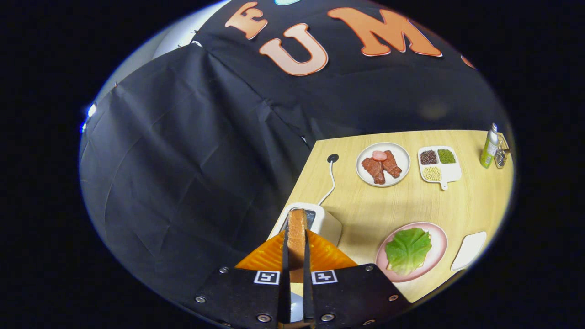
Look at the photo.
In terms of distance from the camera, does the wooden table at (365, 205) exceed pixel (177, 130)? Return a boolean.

false

